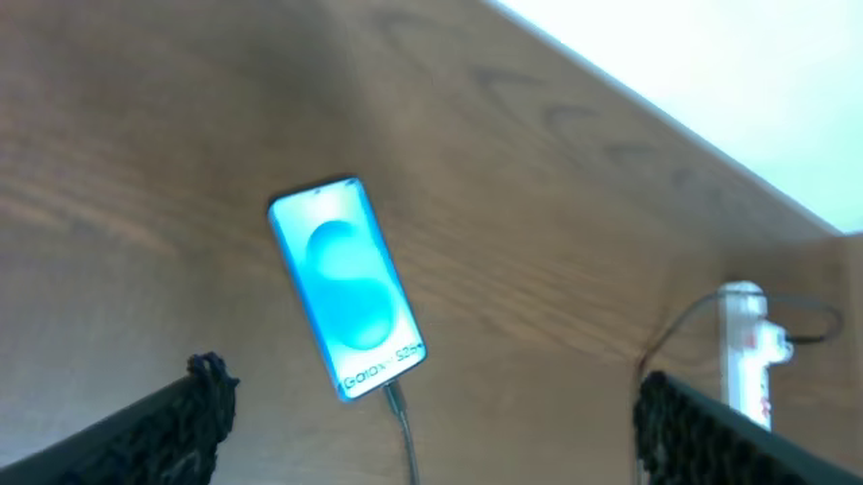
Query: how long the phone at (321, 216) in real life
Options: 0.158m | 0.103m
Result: 0.158m
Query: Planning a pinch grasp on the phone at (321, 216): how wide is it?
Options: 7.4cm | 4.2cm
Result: 7.4cm
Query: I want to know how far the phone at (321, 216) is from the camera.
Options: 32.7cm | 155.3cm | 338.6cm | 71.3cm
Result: 32.7cm
